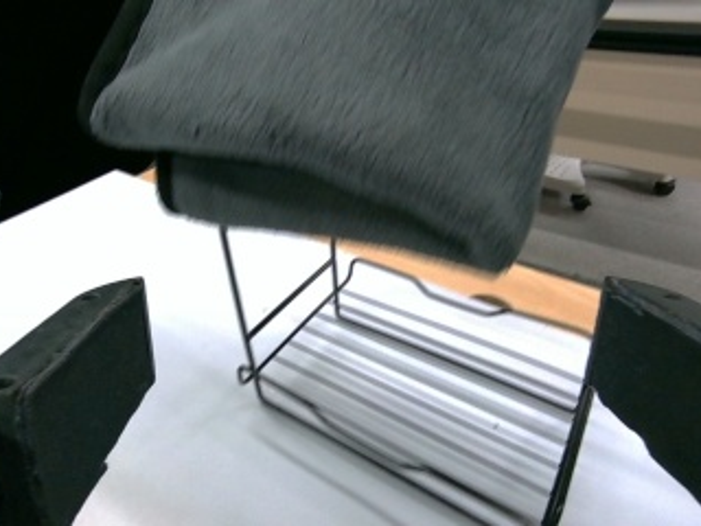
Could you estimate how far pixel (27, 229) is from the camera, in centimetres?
56.0 cm.
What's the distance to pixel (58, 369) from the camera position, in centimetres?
6.1 cm.
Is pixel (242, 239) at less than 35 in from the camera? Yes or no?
Yes.
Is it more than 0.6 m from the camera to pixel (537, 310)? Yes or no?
No.
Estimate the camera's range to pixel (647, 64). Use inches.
45.4 in.
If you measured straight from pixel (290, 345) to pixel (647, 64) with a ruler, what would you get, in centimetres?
119.3 cm.
